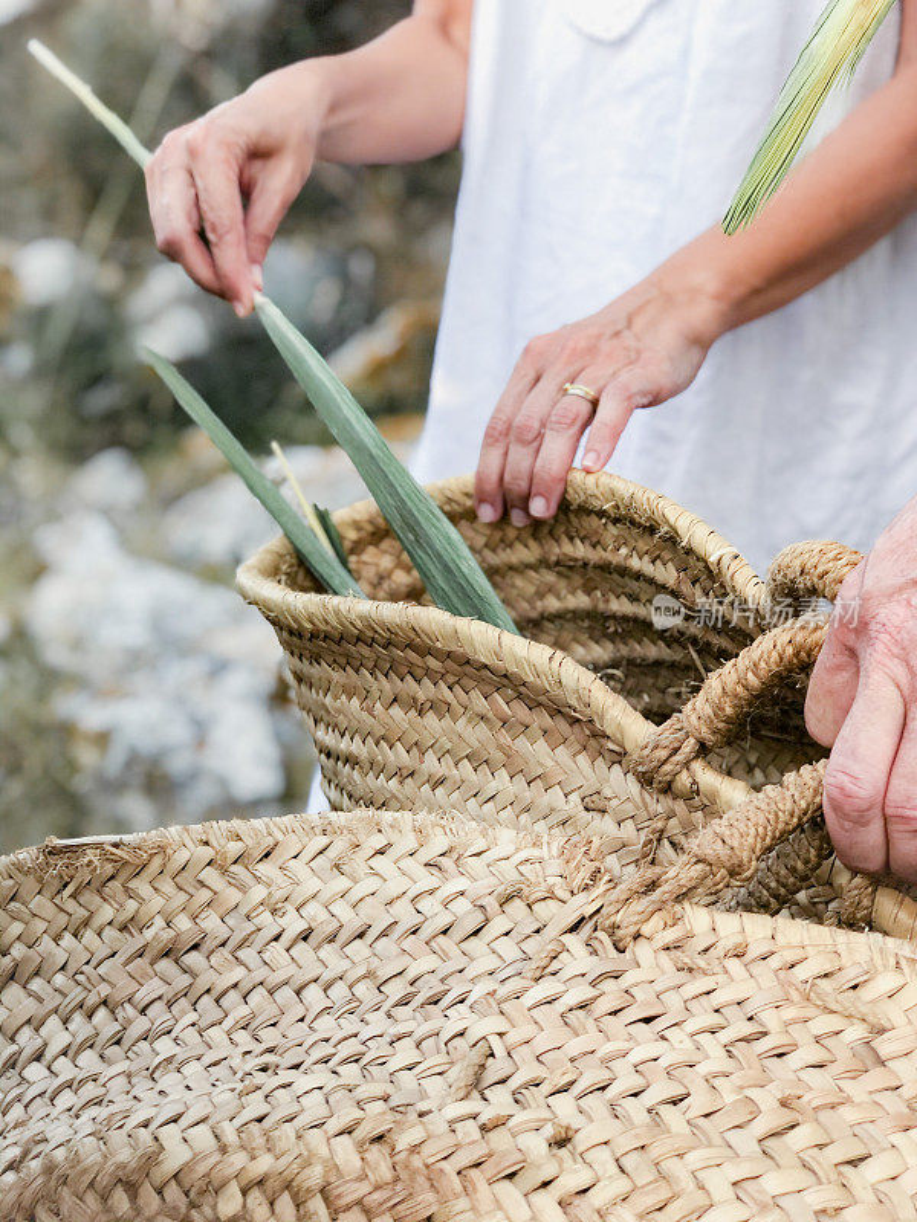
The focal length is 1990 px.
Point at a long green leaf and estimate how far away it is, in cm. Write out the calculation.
Position in the image: (346, 429)
Opposite edges: (29, 45), (511, 631)
Size in the image = sqrt((511 - 29)**2 + (631 - 45)**2) = 759 px
Real size ~ 39.2 cm
Distance from the camera = focal length * real size / size in the image = 1990 * 39.2 / 759 = 102.8 cm
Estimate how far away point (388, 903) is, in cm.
81.9
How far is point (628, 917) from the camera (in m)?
0.771
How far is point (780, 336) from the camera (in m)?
1.238
